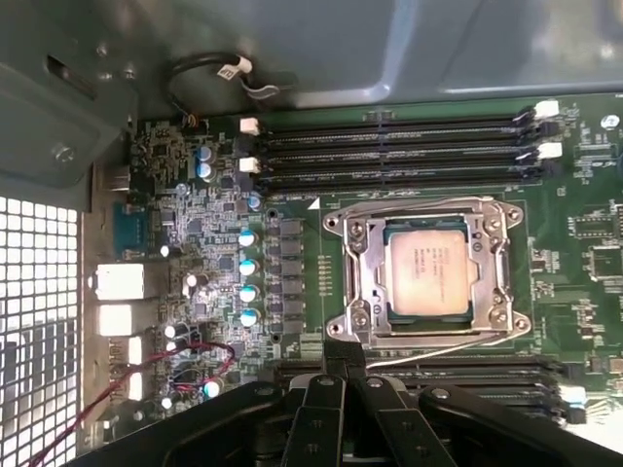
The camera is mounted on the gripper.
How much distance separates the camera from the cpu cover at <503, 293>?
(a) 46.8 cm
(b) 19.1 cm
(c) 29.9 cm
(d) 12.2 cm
(b)
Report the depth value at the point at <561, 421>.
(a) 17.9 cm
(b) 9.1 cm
(a)
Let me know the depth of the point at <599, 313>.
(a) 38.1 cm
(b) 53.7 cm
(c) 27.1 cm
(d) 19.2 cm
(d)
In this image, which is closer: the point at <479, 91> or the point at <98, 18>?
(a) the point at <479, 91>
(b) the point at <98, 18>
(b)
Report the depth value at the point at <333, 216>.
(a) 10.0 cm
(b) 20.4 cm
(b)
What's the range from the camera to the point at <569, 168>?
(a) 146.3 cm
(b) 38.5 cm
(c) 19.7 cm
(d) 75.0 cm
(c)
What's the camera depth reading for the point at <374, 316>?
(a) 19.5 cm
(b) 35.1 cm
(a)
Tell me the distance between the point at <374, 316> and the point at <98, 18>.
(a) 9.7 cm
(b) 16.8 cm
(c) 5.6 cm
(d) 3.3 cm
(b)
